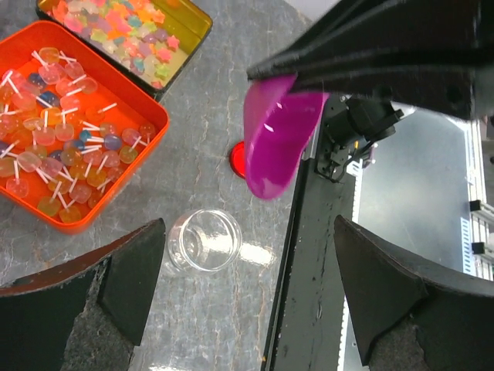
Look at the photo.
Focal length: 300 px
* **measured fingertip distance to the purple scoop at pixel (280,119):** 9.5 centimeters.
